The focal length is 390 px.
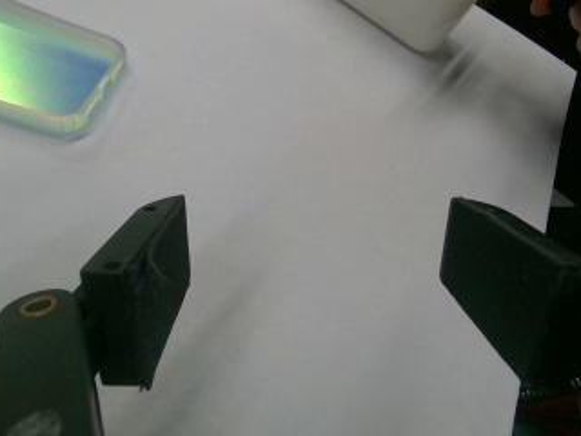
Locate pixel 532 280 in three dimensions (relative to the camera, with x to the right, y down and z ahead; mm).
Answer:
(47, 12, 77)

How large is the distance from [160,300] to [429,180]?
0.212 m

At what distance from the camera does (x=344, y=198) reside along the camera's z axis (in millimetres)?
217

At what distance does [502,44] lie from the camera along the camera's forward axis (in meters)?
0.436

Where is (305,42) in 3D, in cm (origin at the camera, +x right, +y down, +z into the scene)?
(1.2, -13.2, 29.6)

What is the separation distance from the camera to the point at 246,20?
11.20 inches

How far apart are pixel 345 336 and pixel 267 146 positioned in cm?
11.0

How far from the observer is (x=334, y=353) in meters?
0.164

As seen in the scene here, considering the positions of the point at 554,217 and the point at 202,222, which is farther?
the point at 554,217

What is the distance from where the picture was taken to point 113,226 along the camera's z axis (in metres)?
0.159

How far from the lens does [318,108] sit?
0.256 m

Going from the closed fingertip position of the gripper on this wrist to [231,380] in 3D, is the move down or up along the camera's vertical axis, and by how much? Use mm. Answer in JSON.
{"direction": "down", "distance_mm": 53}

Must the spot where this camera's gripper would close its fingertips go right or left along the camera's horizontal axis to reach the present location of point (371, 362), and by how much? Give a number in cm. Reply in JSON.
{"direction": "right", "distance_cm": 2.8}

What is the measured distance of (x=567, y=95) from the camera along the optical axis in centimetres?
41.9

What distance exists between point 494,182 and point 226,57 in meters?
0.203

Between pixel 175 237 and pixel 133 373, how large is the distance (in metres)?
0.031

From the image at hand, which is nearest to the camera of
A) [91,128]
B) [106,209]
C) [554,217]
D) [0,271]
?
[0,271]

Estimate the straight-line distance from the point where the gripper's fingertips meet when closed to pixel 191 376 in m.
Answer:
0.070

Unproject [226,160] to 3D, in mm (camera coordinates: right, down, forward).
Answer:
(-33, -29, 202)

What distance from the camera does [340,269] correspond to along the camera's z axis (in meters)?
0.189

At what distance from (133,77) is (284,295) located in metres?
0.145

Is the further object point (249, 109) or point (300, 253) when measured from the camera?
point (249, 109)

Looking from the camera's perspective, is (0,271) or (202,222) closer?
(0,271)

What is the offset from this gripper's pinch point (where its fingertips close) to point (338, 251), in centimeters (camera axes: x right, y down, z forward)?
(1.8, 1.0, 8.2)

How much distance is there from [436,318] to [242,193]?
113 mm

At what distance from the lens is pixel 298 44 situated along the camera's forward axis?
290 millimetres

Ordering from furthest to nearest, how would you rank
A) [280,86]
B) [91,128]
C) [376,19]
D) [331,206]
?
1. [376,19]
2. [280,86]
3. [331,206]
4. [91,128]
